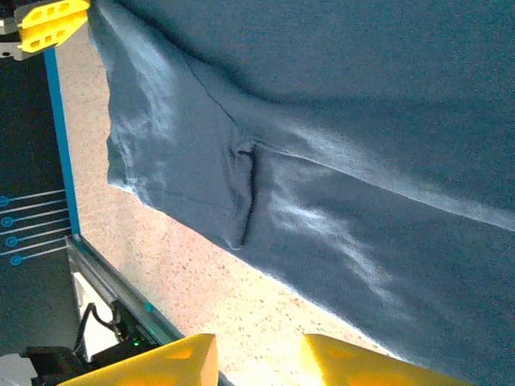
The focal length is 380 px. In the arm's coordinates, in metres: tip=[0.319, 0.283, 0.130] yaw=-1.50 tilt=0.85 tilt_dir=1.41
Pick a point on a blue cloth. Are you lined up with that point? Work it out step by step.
Blue cloth: at (351, 129)
Spot straight below the gripper: (454, 235)
Error right in the image: about -0.056 m
Error up in the image: about 0.044 m
Image right, in the arm's axes = (cos(yaw), sin(yaw)) = (cos(-1.50), sin(-1.50)) = (0.071, -0.997)
Image up, in the arm's axes = (-sin(yaw), cos(yaw)) = (0.997, 0.071)
Move = error right * image right + error up * image up = -0.056 * (0.071, -0.997) + 0.044 * (0.997, 0.071) = (0.040, 0.059) m
Goal = tip + move = (0.319, 0.283) + (0.040, 0.059) = (0.359, 0.342) m
Length of the move = sqrt(0.040^2 + 0.059^2) = 0.071 m
Lined up (within 0.02 m)? 0.071 >= 0.02, so no
